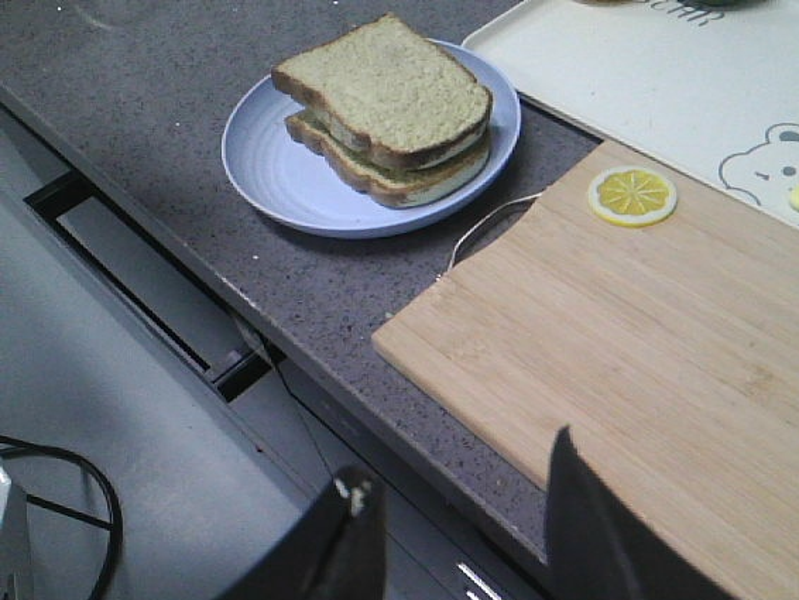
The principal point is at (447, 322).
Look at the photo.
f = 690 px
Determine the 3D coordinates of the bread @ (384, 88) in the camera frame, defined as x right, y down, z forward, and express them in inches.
-1.8, -6.6, 19.6
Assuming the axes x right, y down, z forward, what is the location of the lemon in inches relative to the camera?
4.8, -3.3, 18.3
